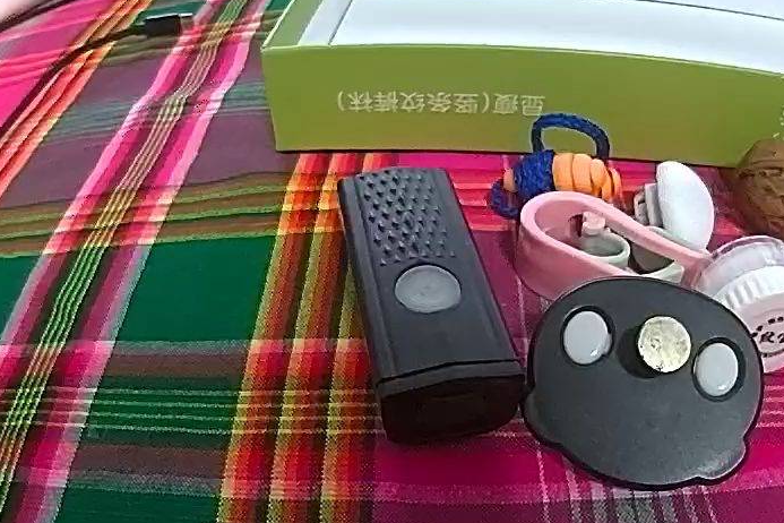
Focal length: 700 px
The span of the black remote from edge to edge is 2.5 cm.
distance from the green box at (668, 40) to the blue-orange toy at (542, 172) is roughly 14.6 cm
